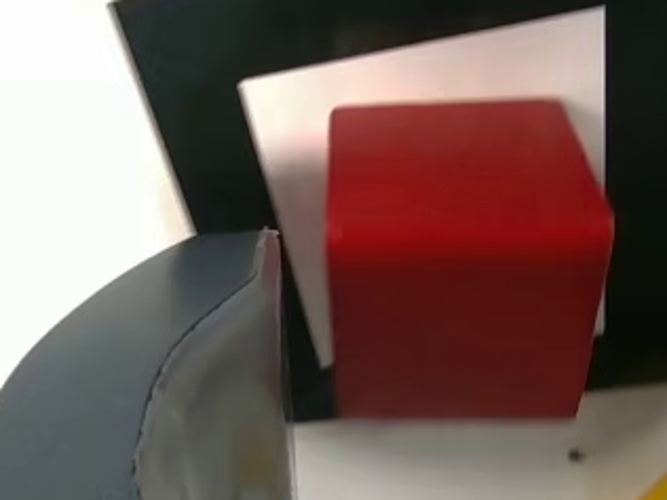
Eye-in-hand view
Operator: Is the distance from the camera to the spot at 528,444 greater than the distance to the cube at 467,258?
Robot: yes
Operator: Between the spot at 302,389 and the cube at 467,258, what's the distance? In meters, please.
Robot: 0.084 meters
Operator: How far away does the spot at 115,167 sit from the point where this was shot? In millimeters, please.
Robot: 158 millimeters
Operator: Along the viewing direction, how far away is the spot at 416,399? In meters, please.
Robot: 0.135 meters
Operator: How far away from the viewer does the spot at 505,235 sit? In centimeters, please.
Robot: 11.8 centimeters
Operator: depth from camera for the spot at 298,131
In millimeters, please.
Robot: 153 millimeters
